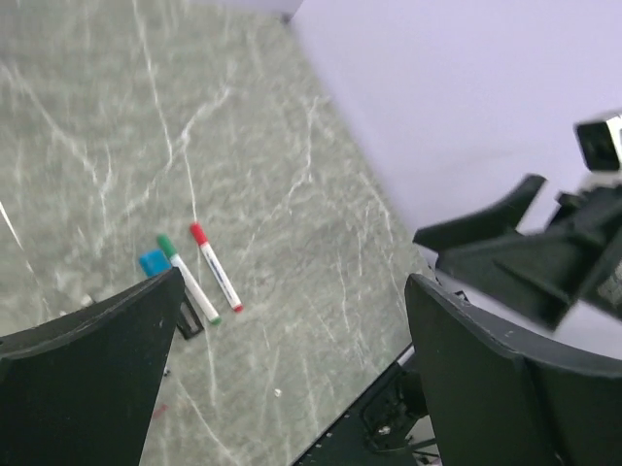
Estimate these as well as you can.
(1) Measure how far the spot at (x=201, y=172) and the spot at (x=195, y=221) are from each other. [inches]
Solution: 3.2 inches
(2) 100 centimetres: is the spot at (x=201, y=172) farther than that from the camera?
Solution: No
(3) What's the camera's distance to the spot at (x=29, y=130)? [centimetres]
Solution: 41.0 centimetres
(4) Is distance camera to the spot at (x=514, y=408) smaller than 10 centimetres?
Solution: Yes
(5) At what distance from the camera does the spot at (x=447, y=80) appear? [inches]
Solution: 26.7 inches
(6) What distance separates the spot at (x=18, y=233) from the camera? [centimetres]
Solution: 36.4 centimetres
